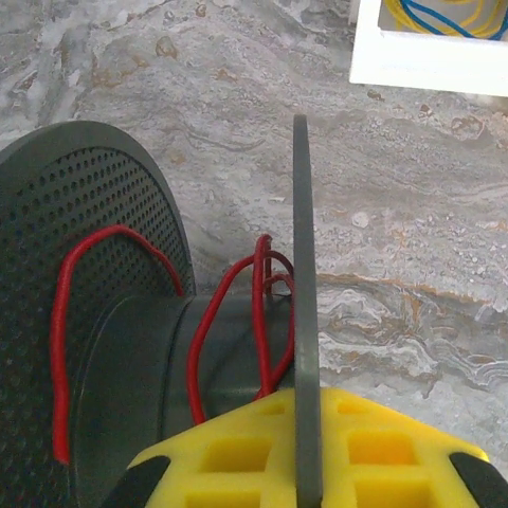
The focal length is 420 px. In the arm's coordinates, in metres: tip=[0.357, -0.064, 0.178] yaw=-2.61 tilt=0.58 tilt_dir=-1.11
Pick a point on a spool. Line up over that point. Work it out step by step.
Spool: pixel (19, 265)
Going straight down, the gripper lands at: (293, 347)
Gap right in the image: about -0.071 m
Gap up in the image: about 0.034 m
Image right, in the arm's axes = (cos(yaw), sin(yaw)) = (cos(-2.61), sin(-2.61)) = (-0.862, -0.507)
Image up, in the arm's axes = (-sin(yaw), cos(yaw)) = (0.507, -0.862)
Move = gap right * image right + gap up * image up = -0.071 * (-0.862, -0.507) + 0.034 * (0.507, -0.862) = (0.078, 0.007) m
Target = tip + move = (0.357, -0.064) + (0.078, 0.007) = (0.435, -0.057) m
Distance to move = sqrt(0.078^2 + 0.007^2) = 0.078 m
Lined up already (within 0.02 m)? 0.078 >= 0.02, so no
